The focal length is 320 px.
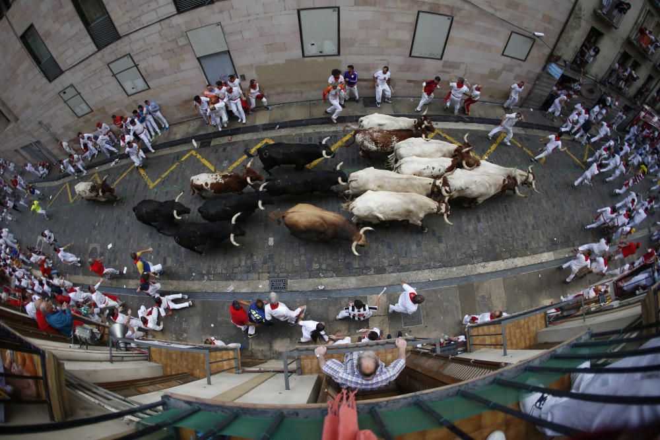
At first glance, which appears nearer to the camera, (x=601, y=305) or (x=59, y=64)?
(x=601, y=305)

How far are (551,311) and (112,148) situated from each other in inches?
676

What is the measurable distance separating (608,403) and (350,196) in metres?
8.69

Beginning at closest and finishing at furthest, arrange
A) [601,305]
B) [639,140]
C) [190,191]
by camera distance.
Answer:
1. [601,305]
2. [190,191]
3. [639,140]

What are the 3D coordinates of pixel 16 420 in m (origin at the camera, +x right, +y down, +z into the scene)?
(-3.20, 2.05, 3.25)

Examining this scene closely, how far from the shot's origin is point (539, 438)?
10.00 feet

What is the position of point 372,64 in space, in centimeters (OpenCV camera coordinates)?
(176, -645, 1316)

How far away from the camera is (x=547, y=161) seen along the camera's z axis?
12461 millimetres

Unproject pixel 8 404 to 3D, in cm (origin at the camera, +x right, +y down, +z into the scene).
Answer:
(-351, 202, 347)

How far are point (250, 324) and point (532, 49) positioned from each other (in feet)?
48.9

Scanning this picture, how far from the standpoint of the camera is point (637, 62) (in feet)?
47.8

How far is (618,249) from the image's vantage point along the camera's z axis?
10109 mm

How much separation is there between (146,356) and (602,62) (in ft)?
65.1

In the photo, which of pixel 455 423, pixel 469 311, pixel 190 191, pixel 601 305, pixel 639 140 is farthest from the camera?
pixel 639 140

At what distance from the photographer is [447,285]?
966 cm

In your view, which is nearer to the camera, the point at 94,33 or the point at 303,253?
the point at 303,253

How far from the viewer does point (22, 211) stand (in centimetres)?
1516

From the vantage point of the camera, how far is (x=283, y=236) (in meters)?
10.5

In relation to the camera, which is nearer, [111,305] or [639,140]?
[111,305]

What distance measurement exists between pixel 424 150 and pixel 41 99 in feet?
55.1

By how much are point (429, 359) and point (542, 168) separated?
968 cm

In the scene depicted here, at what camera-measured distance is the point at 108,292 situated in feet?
35.1

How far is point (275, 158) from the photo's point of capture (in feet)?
34.7
